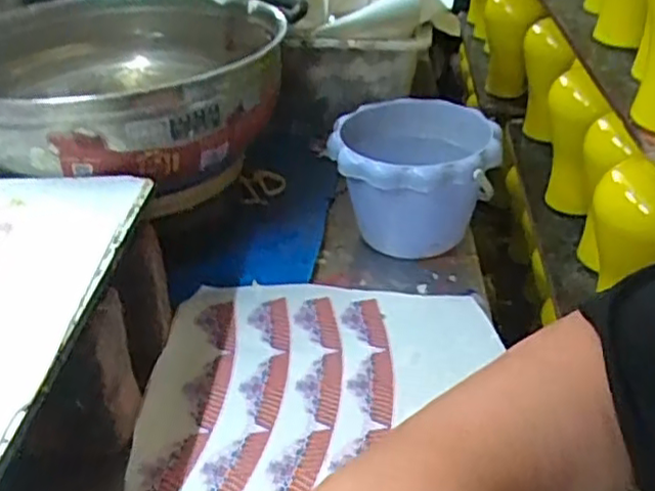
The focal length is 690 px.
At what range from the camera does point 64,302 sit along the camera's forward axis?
41.0 centimetres

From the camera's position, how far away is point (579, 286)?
0.77 meters

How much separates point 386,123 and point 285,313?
0.828 ft

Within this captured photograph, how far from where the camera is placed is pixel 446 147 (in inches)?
28.79

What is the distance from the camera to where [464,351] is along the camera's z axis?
57.2 centimetres

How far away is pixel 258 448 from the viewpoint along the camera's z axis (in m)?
0.49

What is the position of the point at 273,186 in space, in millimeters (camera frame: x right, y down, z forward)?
(-63, -69, 815)

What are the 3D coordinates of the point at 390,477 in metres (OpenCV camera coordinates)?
(0.023, 0.085, 0.254)

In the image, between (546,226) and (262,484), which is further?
(546,226)

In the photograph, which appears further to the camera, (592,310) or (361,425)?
(361,425)

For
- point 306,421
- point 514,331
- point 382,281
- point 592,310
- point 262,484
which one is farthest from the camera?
point 514,331

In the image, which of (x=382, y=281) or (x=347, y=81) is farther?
(x=347, y=81)

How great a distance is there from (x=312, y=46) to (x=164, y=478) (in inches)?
21.70

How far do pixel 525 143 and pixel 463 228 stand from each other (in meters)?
0.58

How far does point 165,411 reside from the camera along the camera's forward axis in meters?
0.52

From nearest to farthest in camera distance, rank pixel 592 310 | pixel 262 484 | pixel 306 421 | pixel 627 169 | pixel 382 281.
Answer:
pixel 592 310, pixel 262 484, pixel 306 421, pixel 627 169, pixel 382 281

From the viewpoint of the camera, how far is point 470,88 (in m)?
2.11

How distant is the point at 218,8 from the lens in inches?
27.00

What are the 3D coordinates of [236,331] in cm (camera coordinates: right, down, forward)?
(-7.8, 7.4, 59.3)

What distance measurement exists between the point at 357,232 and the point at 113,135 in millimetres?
291

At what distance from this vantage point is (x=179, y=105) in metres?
0.54

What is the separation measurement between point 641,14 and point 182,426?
82.1 centimetres

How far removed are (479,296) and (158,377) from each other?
0.29 metres
